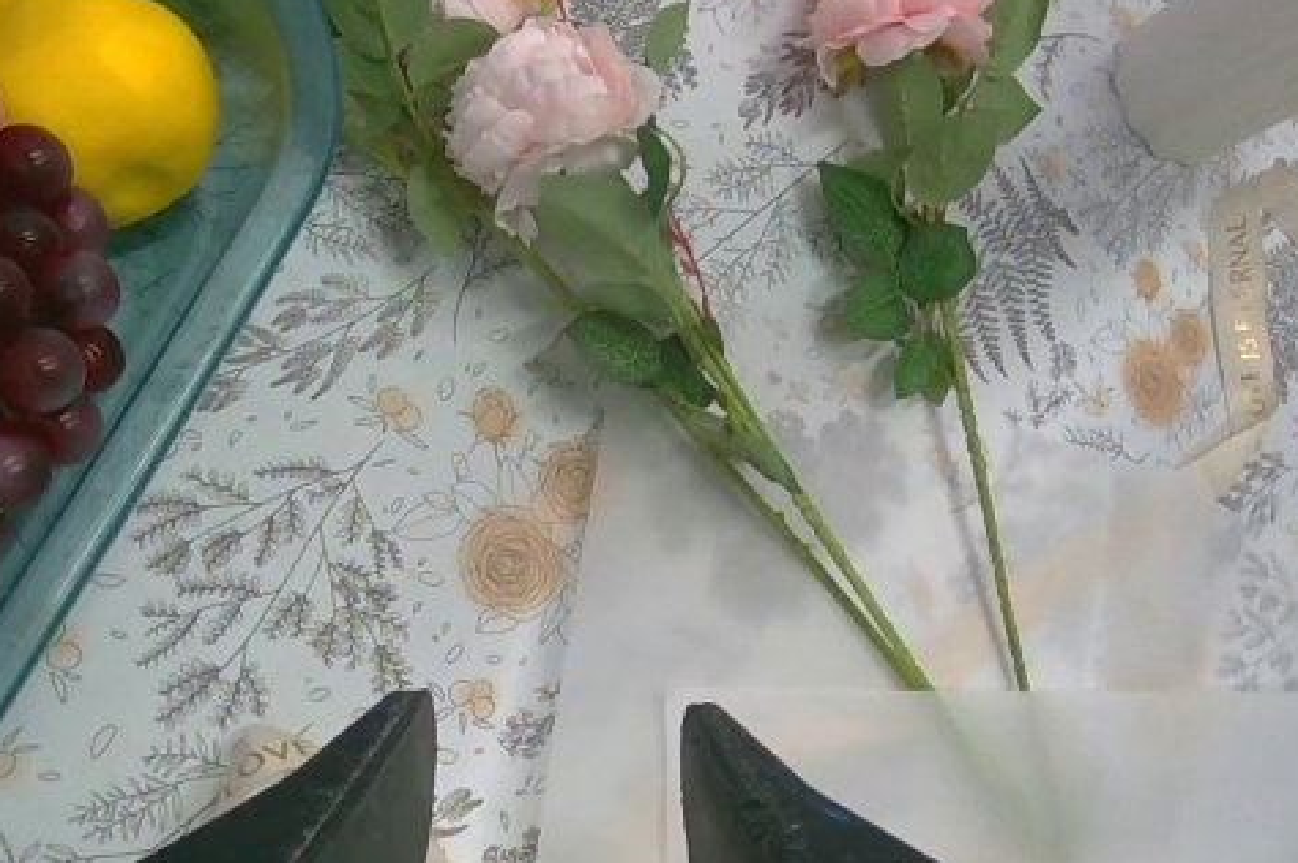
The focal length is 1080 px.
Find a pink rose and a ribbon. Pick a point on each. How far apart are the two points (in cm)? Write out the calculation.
Pink rose: at (550, 102), depth ≈ 33.6 cm
Ribbon: at (266, 752), depth ≈ 35.3 cm
Offset across the image ≈ 22.7 cm
Depth offset = 35.3 − 33.6 = 1.7 cm
Total distance = √(offset across the image² + depth offset²) = √(22.7² + 1.7²) = 22.8 cm
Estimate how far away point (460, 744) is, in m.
0.380
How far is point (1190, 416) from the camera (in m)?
0.551
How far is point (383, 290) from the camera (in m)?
0.389
